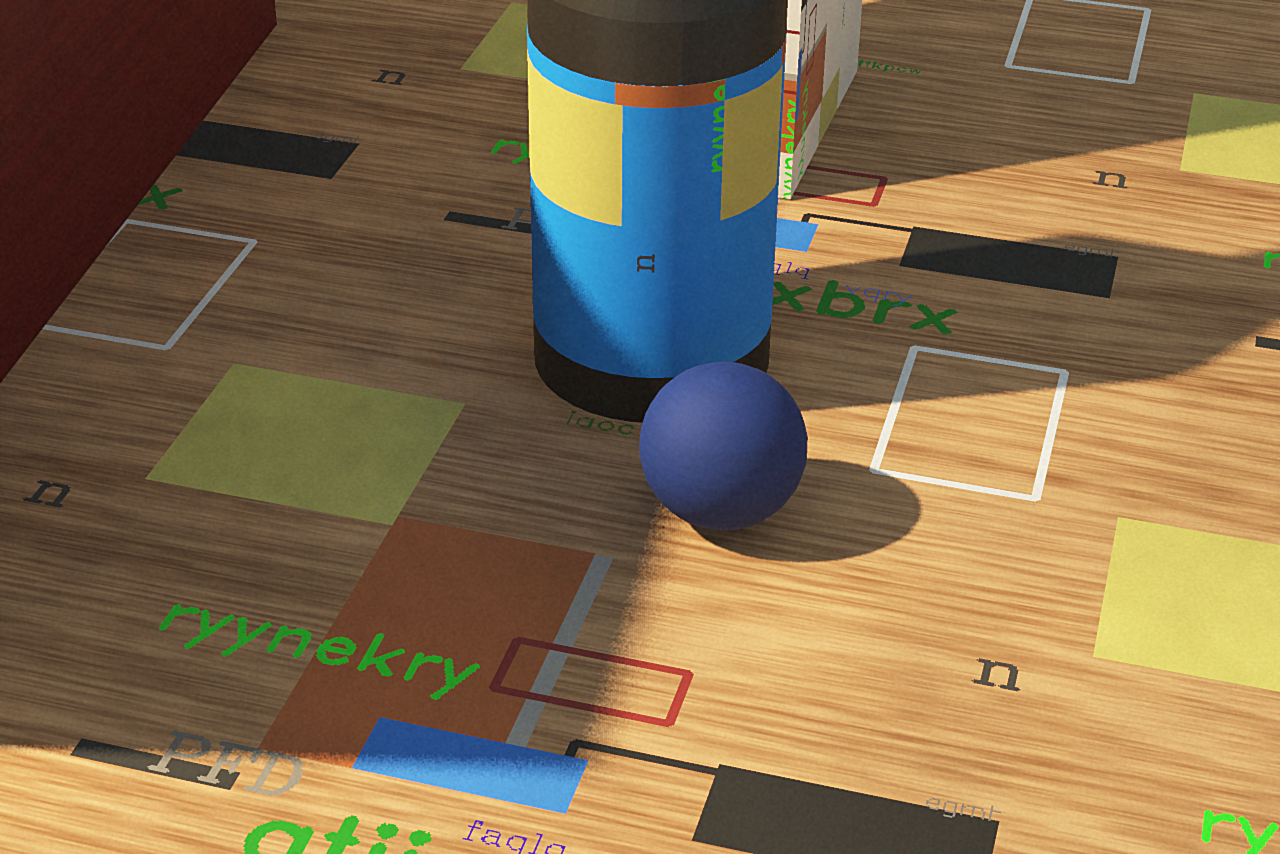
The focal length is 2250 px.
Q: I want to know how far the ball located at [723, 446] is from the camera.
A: 551 mm
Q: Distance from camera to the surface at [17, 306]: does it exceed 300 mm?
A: yes
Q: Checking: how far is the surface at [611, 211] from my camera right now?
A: 580 mm
